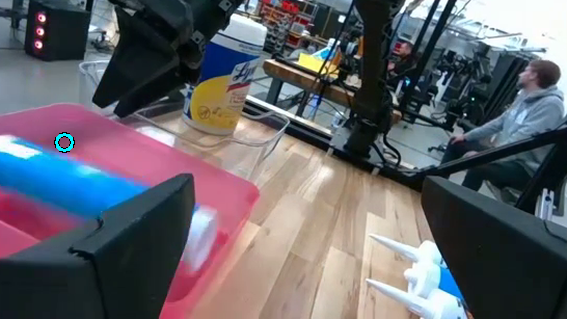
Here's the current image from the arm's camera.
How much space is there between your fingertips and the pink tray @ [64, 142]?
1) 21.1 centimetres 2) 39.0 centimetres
2)
